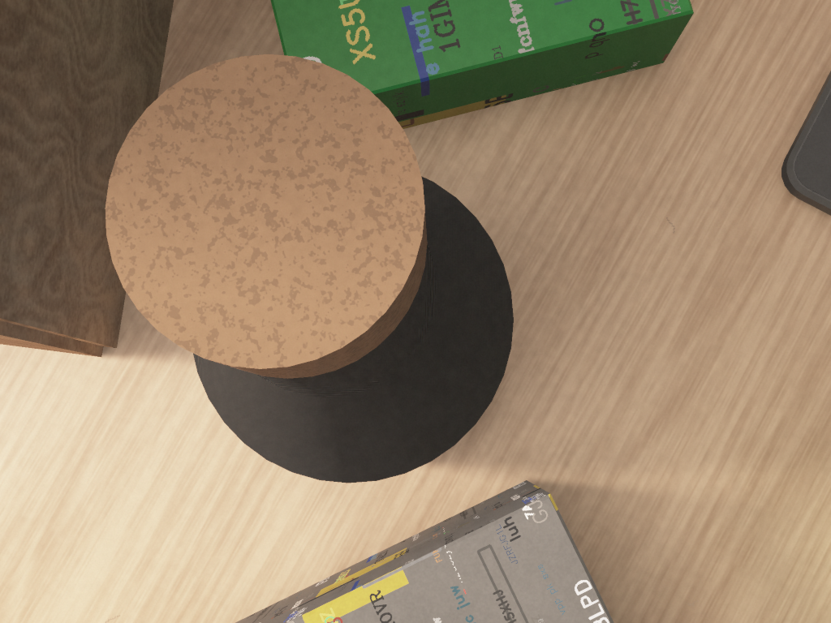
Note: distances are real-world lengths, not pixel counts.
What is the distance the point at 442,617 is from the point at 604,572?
8.7cm

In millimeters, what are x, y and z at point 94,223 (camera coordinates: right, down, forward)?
(-93, -26, 293)

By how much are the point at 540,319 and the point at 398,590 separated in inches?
4.37

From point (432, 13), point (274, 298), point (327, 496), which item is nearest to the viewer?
point (274, 298)

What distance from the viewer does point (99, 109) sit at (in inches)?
11.25

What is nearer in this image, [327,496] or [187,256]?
[187,256]

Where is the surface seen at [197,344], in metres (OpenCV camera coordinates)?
(-0.020, 0.003, 0.093)

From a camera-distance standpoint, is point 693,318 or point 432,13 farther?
point 693,318

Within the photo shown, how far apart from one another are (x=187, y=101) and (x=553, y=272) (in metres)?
0.240

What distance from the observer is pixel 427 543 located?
274mm

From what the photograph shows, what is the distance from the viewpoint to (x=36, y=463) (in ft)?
1.059

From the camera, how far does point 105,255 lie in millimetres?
306

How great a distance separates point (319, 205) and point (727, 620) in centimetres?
26.4

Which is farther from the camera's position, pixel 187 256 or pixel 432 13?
pixel 432 13

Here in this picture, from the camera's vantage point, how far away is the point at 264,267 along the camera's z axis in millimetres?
94

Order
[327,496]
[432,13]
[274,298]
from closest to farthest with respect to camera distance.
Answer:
[274,298], [432,13], [327,496]

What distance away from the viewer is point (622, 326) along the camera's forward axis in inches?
12.73

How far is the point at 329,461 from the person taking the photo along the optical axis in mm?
172

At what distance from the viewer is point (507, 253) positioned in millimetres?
327

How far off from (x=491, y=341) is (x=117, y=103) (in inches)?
6.87

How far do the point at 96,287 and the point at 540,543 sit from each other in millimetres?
151

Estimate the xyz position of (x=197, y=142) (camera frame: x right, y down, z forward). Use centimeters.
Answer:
(-2.1, -1.6, 9.5)

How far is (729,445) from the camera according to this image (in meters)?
0.318
